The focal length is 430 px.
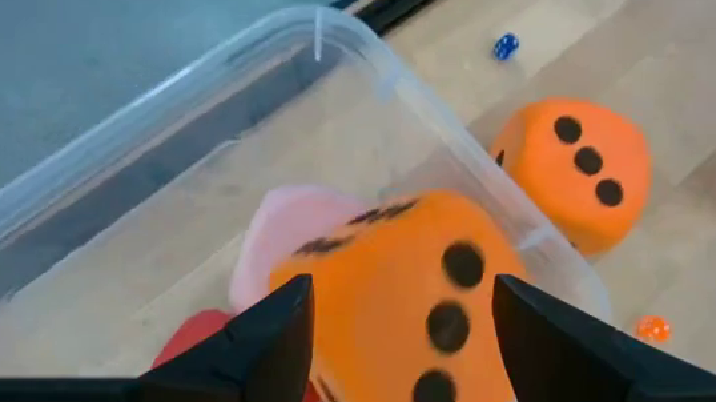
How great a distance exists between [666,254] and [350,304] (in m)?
0.305

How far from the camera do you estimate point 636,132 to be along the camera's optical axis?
10.14 inches

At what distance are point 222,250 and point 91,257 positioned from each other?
0.282ft

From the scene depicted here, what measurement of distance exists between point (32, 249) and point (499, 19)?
388mm

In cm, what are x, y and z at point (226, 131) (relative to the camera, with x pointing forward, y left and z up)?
(31.2, 9.4, 5.0)

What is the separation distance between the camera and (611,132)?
0.841ft

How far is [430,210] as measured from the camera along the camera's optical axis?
0.154m

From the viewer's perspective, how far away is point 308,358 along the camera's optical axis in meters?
0.096

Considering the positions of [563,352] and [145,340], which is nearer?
[563,352]

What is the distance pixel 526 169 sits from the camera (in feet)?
0.823

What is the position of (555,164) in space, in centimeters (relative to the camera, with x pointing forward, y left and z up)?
(24.8, -11.4, 2.1)

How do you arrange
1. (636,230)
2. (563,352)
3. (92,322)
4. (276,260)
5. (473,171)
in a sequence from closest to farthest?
(563,352)
(473,171)
(276,260)
(92,322)
(636,230)

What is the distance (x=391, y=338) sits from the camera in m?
0.136

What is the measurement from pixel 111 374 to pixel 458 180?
24.7 cm

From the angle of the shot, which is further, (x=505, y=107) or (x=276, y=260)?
(x=505, y=107)

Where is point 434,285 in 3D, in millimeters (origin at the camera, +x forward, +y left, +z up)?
(140, -25, -28)

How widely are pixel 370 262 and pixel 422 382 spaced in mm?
42

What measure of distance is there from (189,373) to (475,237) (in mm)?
113

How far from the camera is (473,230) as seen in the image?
152 millimetres

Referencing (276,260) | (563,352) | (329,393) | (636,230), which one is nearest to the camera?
(563,352)

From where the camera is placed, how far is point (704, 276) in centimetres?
32.4

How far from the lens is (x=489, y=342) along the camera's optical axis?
0.142 m
